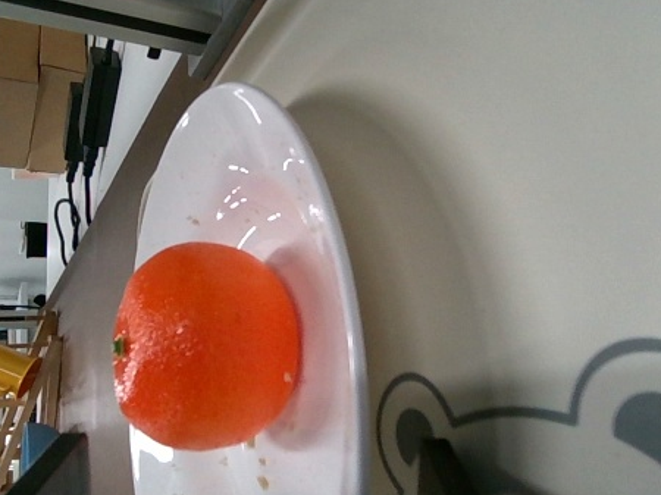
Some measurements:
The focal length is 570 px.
The width across the orange works out to 6.3 cm.
